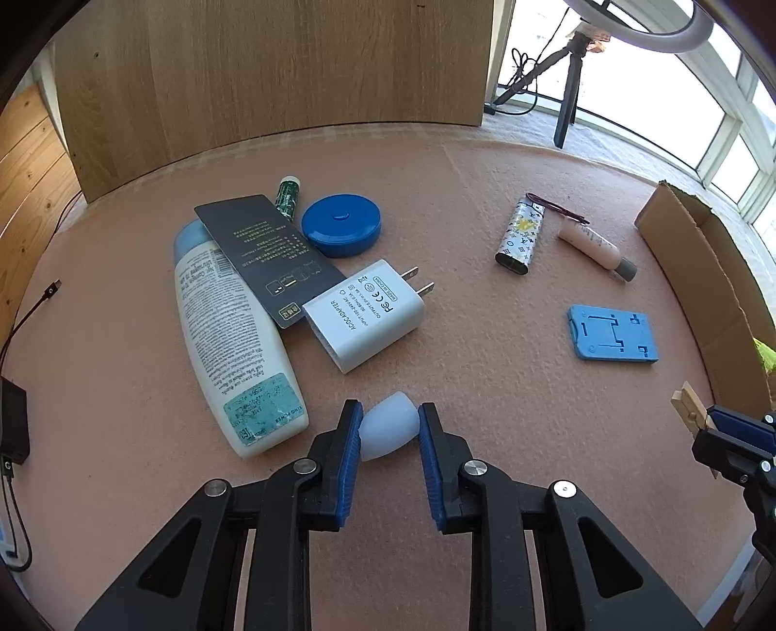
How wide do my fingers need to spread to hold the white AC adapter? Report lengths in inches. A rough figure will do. It's about 2 inches across.
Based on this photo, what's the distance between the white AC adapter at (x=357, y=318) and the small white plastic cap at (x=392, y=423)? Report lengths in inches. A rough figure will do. Roughly 2 inches.
